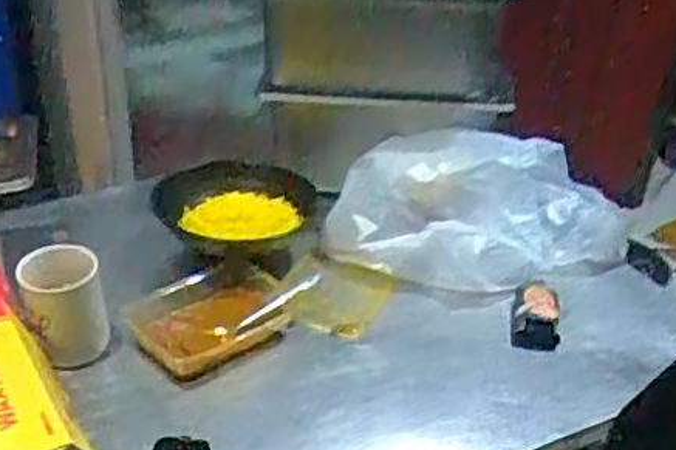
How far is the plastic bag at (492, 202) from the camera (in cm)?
108.0
